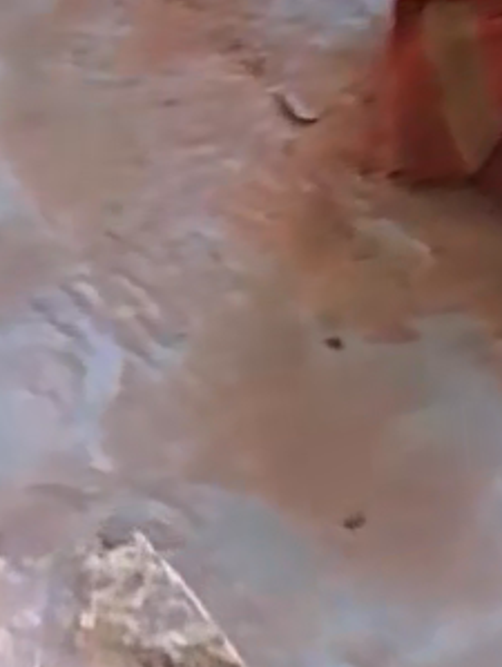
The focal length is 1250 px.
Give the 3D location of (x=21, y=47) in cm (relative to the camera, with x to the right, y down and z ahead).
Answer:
(-10.7, -13.4, 59.1)

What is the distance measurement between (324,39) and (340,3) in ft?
0.067

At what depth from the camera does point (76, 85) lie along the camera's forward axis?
571mm

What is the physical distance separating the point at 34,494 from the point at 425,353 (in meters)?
0.153

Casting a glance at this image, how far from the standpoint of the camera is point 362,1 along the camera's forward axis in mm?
576

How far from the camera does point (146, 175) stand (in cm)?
52.8

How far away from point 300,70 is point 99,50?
95 millimetres

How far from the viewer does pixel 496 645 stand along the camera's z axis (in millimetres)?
411

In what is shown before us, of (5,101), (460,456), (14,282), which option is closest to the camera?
(460,456)

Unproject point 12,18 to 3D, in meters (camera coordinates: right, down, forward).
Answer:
(-0.113, -0.149, 0.599)

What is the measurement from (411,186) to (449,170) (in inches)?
0.69

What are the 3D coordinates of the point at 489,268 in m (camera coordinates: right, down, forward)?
(0.095, -0.026, 0.494)

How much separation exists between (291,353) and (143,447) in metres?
0.066

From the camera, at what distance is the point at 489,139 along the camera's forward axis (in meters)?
0.494

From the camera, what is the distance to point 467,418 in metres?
0.457

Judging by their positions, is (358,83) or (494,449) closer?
(494,449)

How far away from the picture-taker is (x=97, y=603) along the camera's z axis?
0.342 meters

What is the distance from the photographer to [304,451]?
1.483ft

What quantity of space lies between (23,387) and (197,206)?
4.14 inches

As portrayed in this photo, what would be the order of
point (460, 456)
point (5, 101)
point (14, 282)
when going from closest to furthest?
point (460, 456) < point (14, 282) < point (5, 101)

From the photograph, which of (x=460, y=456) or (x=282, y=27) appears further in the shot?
(x=282, y=27)

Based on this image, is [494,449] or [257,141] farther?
[257,141]

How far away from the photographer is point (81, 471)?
456 millimetres
